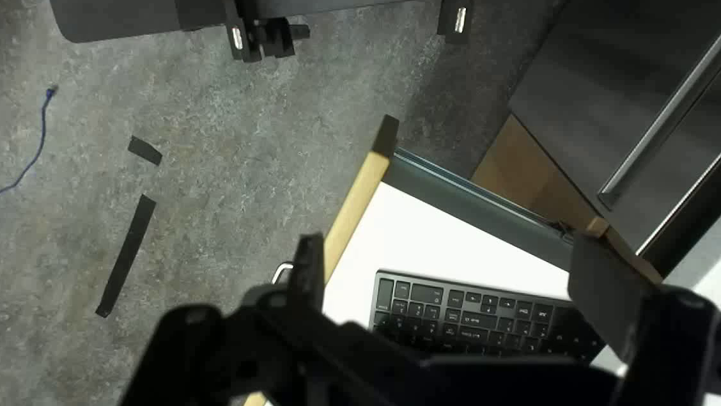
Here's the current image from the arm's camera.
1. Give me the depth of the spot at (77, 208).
4.7 ft.
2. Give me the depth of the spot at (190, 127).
4.2 ft.
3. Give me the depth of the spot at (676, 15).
1.7 ft.
